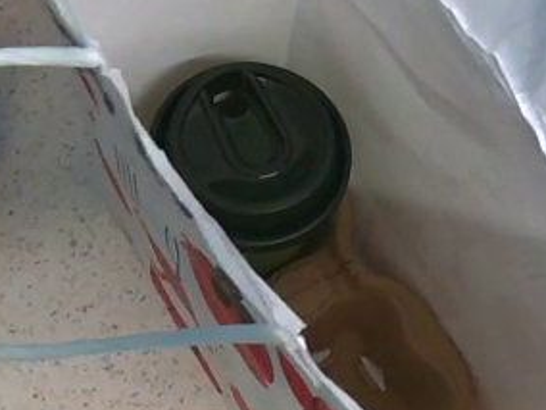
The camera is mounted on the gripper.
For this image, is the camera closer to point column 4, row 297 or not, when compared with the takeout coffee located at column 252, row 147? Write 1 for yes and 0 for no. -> 0
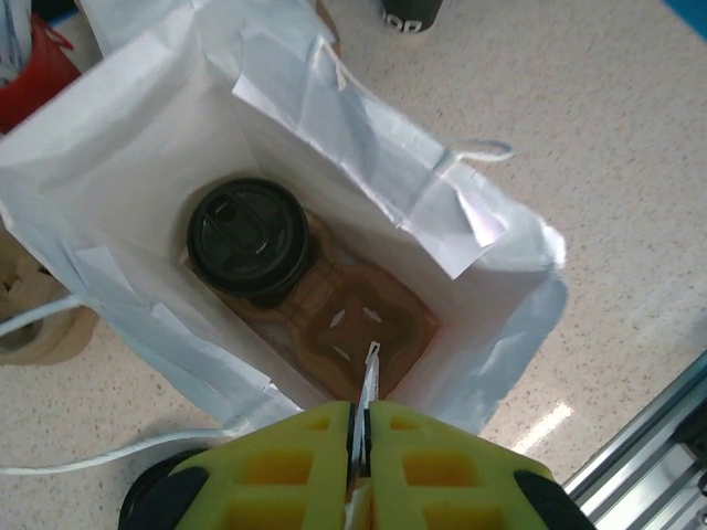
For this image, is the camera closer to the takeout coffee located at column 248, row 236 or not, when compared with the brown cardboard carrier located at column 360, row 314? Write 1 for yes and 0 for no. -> 1
